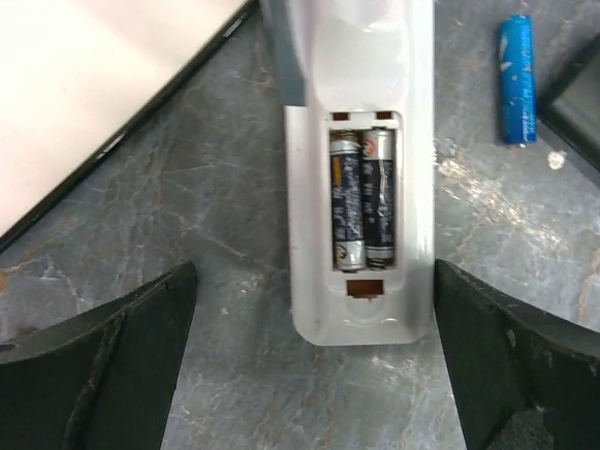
| the blue battery located at (515, 30) depth value | 133 mm |
| true length of the blue battery located at (515, 30) | 43 mm |
